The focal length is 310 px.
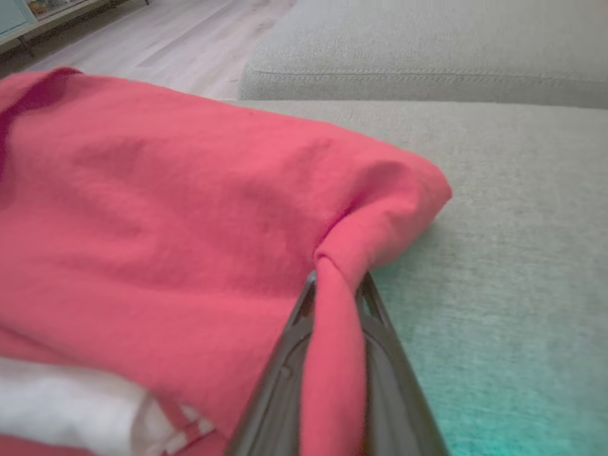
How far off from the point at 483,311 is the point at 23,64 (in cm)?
253.4

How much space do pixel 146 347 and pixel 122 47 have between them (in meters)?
2.13

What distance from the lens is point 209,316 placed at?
9.2 centimetres

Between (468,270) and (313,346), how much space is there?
7.3 cm

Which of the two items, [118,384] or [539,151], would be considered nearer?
[118,384]

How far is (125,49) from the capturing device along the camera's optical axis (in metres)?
1.74

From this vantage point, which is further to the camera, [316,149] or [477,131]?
[477,131]

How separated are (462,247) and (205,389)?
0.10 m

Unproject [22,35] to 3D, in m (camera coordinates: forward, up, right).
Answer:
(1.729, 0.986, -1.442)

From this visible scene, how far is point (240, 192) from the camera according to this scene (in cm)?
10.5

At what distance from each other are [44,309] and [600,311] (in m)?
0.17

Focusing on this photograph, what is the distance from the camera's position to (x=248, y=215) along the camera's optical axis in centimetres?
10.5

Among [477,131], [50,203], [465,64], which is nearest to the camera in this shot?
[50,203]

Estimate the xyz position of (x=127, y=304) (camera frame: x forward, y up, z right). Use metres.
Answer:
(0.094, -0.022, -0.051)

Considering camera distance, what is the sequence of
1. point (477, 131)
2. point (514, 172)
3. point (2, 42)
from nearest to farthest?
point (514, 172) → point (477, 131) → point (2, 42)

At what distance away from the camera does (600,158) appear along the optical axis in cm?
15.1

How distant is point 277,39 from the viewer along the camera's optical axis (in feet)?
1.45

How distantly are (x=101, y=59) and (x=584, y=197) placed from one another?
82.17 inches

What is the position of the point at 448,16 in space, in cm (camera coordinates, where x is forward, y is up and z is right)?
(38.5, 26.3, 17.9)

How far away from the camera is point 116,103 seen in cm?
13.9

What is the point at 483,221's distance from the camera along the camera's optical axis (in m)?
0.12

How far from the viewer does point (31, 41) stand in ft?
6.41

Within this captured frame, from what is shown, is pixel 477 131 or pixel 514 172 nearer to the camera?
pixel 514 172
